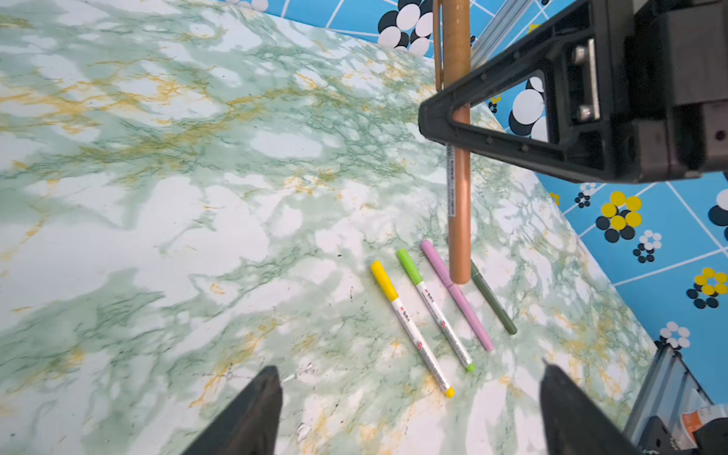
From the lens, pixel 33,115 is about 30 centimetres away.
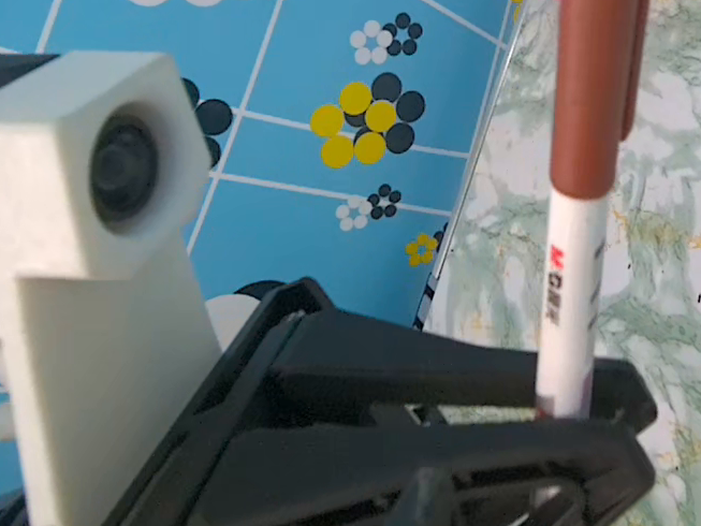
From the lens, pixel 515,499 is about 15 centimetres away.
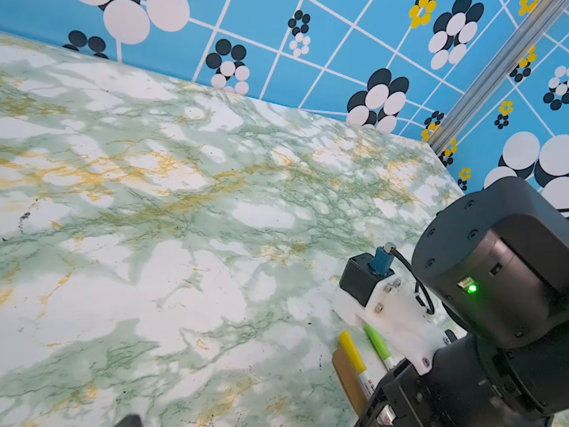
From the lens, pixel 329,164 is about 60 centimetres away.
